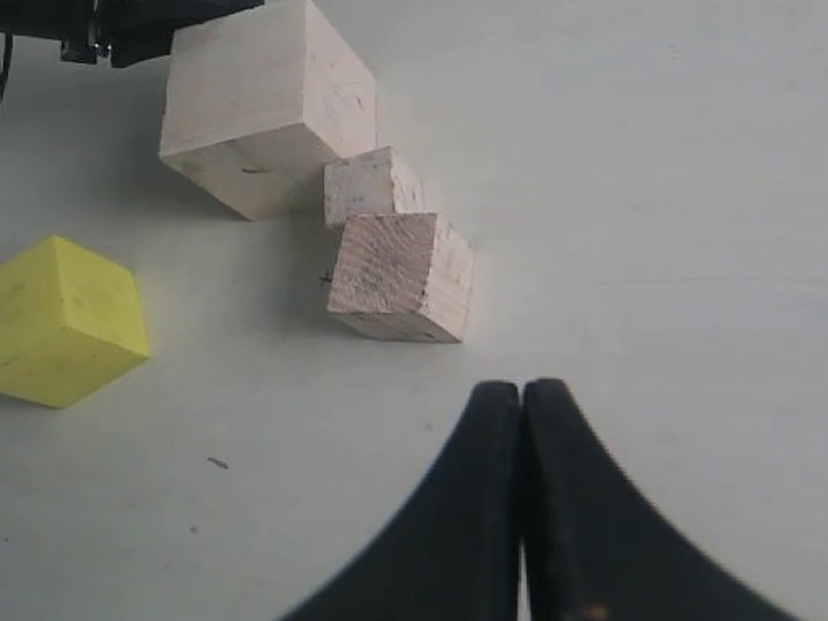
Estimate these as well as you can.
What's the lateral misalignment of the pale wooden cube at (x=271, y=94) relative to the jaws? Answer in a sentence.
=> Measured left/right from the fingertips, the pale wooden cube at (x=271, y=94) sits 11.4 cm left.
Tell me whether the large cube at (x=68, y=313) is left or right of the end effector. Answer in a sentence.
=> To grasp the large cube at (x=68, y=313), the jaws have to slide left.
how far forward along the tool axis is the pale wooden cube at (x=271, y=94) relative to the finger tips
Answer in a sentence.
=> Looking down the gripper's axis, the fingertips are behind the pale wooden cube at (x=271, y=94) by 28.4 cm.
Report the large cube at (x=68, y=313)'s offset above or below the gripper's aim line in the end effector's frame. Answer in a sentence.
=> The TCP, moving up or down in the end effector's frame to center on the large cube at (x=68, y=313), needs to go 11.1 cm down.
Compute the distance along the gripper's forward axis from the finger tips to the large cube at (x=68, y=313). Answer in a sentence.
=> Projected onto the approach axis, the distance from the fingertips to the large cube at (x=68, y=313) comes to 26.2 cm.
